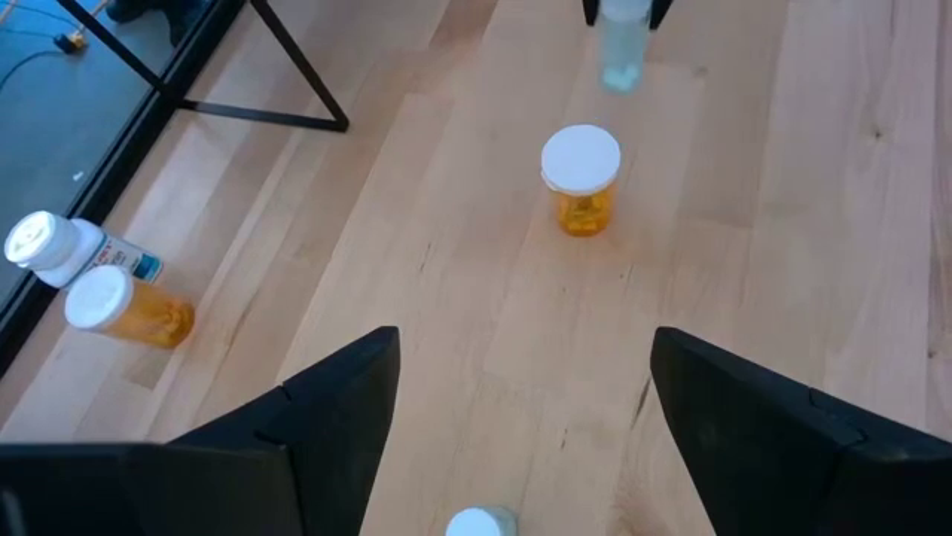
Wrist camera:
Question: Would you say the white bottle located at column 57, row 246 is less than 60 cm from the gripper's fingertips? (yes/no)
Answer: Yes

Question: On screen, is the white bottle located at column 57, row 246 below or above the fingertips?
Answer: Above

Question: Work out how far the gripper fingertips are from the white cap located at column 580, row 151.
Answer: 19.8 cm

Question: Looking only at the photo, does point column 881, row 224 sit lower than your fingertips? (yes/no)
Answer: No

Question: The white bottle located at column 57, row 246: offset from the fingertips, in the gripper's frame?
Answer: Left: 30.2 cm, down: 4.0 cm and forward: 21.6 cm

